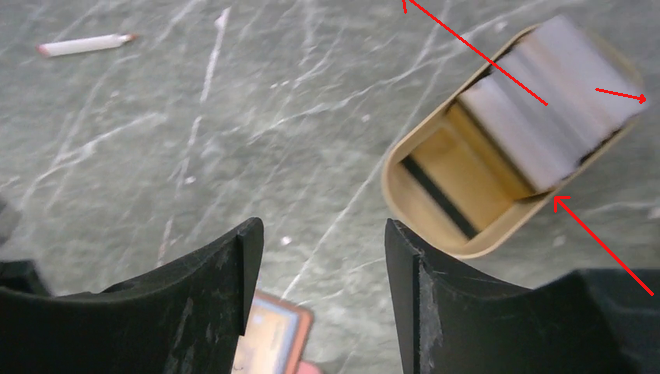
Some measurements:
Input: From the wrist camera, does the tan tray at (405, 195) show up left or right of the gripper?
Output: right
